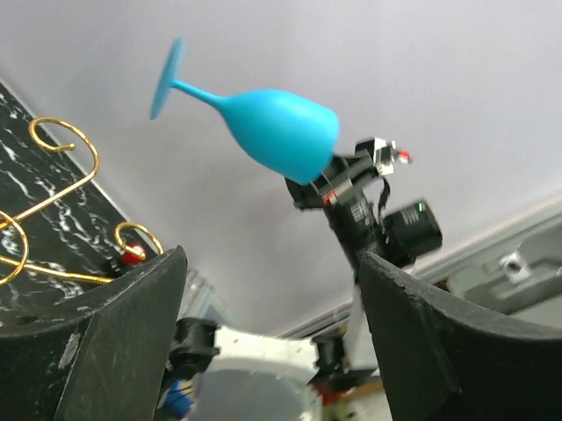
(1) What's the camera's distance to the spot at pixel (363, 231), in centimeters? Just the number.
Solution: 42.3
(2) camera to the spot at pixel (450, 300) distance pls
(in centimeters) Just the number.
Solution: 8.9
(3) The spot at pixel (69, 74) closer than 100 cm to the lens?
Solution: yes
(4) Is it the case that the spot at pixel (303, 245) lies farther from the camera than the spot at pixel (256, 154)?
Solution: yes
(5) Camera distance of the spot at pixel (222, 271), in centimeters? Just the number.
Solution: 85.8
(6) How much distance separates the camera from the spot at pixel (469, 306), in centimeters? Just the number.
Solution: 8.6
